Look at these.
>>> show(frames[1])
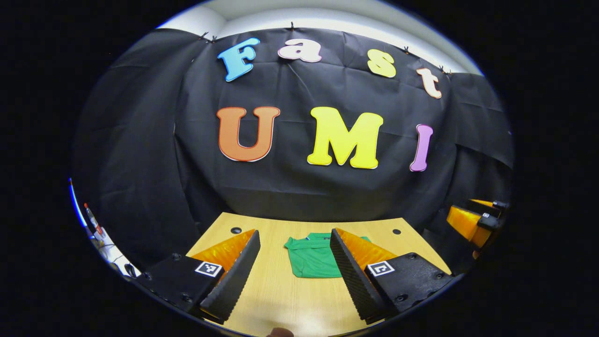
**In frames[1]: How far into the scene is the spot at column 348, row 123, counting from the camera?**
630 millimetres

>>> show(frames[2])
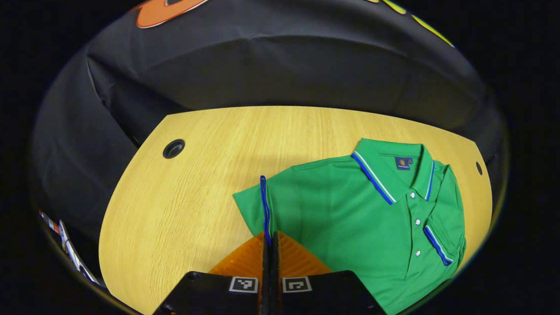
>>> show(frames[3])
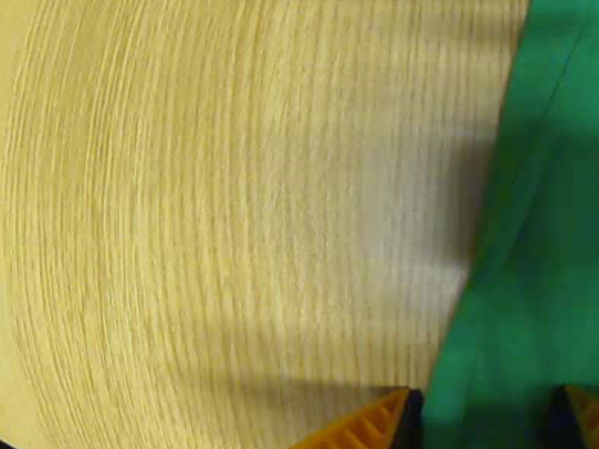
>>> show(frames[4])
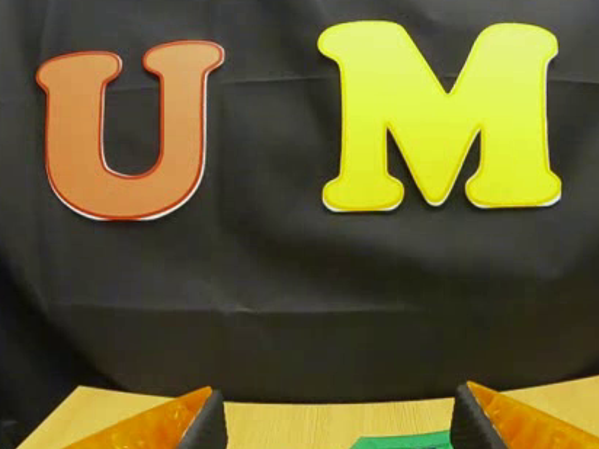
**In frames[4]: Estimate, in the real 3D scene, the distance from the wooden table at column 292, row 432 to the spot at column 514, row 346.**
354 millimetres

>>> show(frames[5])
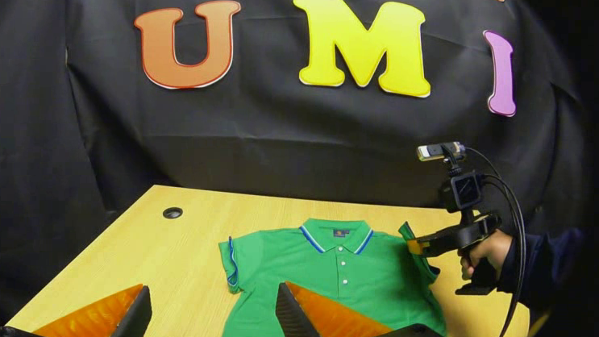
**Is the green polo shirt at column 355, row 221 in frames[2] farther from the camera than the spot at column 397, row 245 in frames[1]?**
no

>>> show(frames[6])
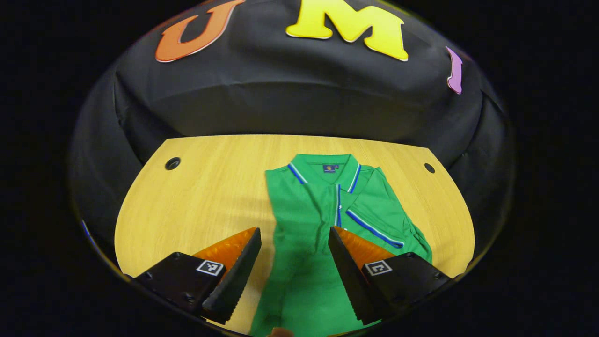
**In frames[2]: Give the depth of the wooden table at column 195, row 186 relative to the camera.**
205 millimetres

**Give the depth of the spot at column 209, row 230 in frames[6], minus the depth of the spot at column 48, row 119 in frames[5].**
-241 millimetres

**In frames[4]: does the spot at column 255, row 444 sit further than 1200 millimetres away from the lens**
no

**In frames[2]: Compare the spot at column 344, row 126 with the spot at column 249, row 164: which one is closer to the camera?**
the spot at column 249, row 164

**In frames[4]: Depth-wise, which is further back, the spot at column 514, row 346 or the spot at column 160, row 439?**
the spot at column 514, row 346

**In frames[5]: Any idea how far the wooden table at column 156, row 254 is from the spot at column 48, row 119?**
550 millimetres

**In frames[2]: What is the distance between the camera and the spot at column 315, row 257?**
89 millimetres

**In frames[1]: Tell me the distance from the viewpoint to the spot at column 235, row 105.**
626 millimetres

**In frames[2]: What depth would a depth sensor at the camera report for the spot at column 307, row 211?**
174 millimetres

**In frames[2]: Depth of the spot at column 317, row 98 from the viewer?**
301 millimetres

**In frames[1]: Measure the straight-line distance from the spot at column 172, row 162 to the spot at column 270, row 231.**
634 millimetres

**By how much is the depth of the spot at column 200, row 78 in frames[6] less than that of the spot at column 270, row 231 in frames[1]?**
381 millimetres

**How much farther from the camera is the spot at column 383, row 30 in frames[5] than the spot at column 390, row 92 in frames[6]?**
243 millimetres

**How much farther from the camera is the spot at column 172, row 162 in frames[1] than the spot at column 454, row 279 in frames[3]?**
429 millimetres

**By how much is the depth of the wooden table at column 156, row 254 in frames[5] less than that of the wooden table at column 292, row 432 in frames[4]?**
158 millimetres

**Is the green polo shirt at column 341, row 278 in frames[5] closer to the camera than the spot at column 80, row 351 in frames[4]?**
yes

